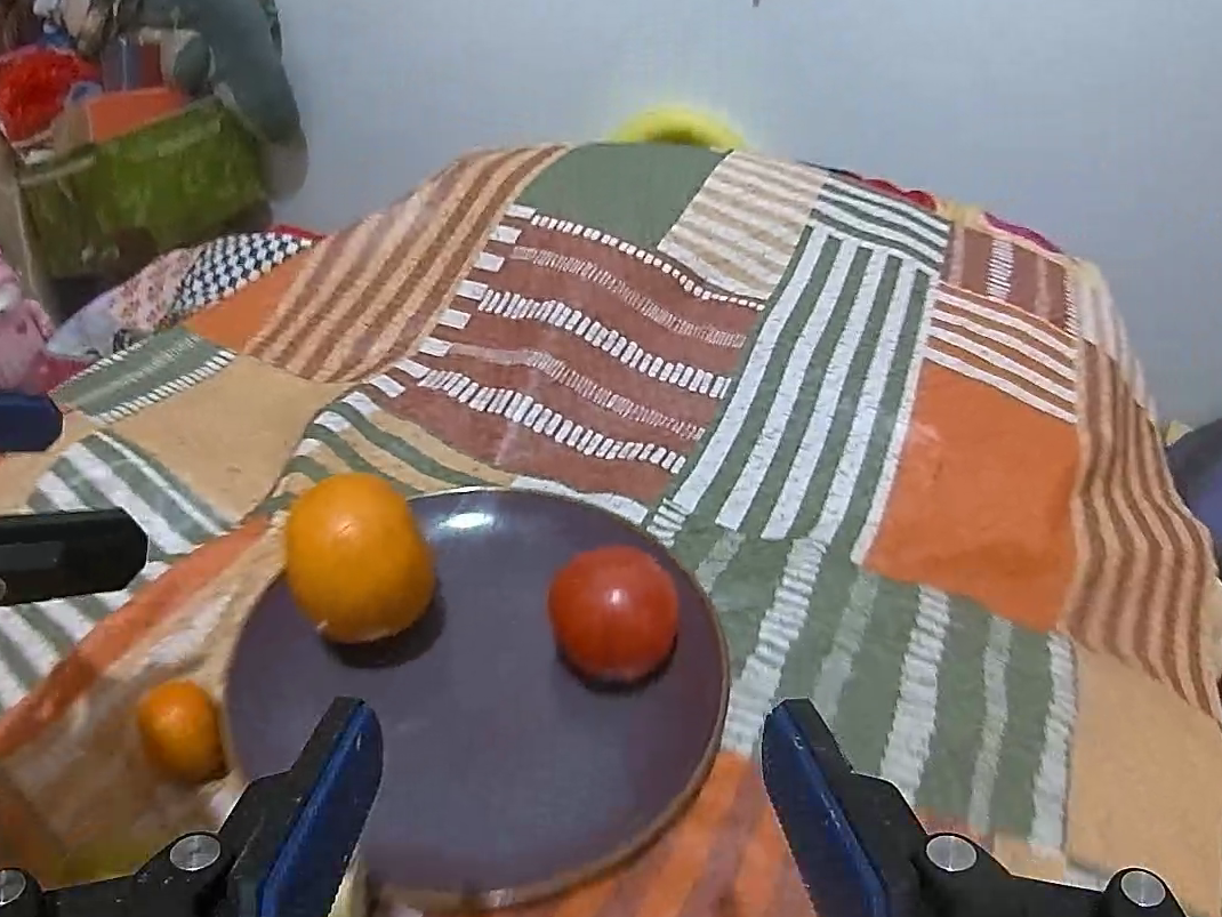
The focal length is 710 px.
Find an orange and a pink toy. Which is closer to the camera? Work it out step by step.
Orange: at (356, 553), depth ≈ 24.6 cm
Pink toy: at (7, 347), depth ≈ 70.2 cm
Depths: 24.6 < 70.2
Closer: orange
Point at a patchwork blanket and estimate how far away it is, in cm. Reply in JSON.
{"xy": [870, 403], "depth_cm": 37.3}
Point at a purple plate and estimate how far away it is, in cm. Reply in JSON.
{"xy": [528, 780], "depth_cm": 23.8}
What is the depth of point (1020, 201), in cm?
92.5
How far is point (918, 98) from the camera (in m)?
0.889
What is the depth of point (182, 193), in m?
1.189
